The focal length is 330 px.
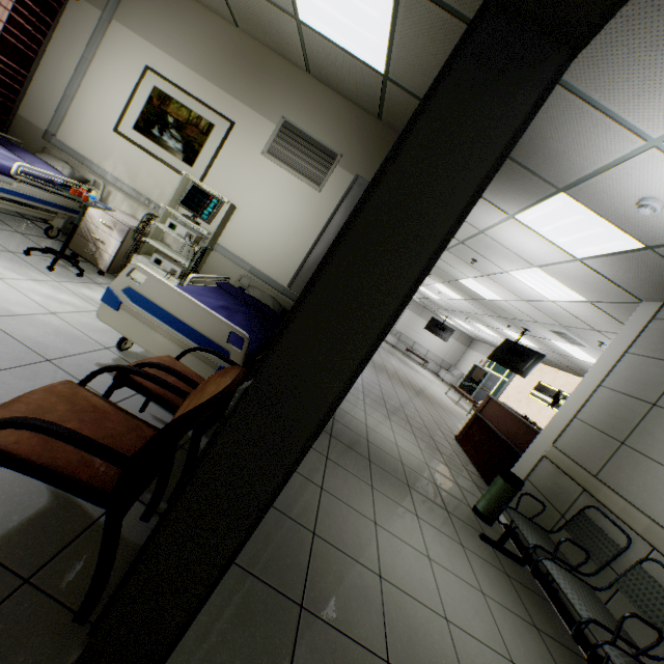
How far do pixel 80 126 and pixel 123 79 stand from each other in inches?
31.9

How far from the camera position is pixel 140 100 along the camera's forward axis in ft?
13.5

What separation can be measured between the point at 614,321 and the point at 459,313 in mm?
9768

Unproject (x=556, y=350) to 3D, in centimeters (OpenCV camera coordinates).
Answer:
(659, 53, 974)

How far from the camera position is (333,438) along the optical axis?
356 cm

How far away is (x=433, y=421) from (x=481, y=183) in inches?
292

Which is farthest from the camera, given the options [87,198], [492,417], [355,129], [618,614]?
[492,417]

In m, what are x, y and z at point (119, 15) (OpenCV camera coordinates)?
(-2.59, -3.86, 4.05)

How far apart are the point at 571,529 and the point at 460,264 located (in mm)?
5525

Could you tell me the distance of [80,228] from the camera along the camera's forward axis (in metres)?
3.75

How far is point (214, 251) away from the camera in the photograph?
4.27 m

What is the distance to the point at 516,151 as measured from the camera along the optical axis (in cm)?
305

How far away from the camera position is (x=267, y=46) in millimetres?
3934

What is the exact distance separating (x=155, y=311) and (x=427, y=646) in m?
2.56

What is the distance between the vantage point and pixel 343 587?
6.08ft

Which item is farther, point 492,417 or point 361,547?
point 492,417

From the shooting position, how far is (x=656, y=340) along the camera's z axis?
3.72 metres

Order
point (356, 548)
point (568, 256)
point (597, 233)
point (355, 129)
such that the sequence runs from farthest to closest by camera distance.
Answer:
point (568, 256) > point (355, 129) > point (597, 233) > point (356, 548)

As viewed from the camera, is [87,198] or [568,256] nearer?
[87,198]

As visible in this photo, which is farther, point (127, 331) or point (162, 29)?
point (162, 29)

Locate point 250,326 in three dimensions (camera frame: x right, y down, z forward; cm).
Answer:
(-75, -5, 306)

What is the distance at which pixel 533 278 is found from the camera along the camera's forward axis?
18.5ft

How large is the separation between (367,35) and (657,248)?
10.7ft
